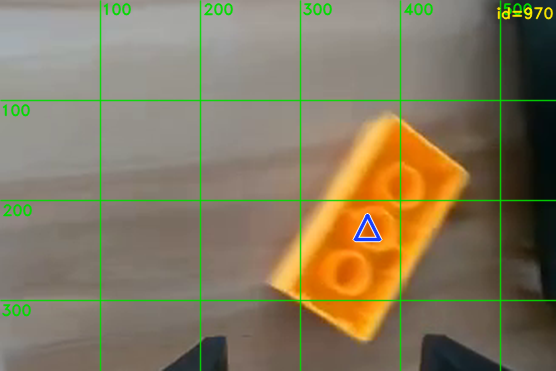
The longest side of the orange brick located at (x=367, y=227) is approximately 0.06 m.
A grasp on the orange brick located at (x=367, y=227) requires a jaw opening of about 0.04 m.
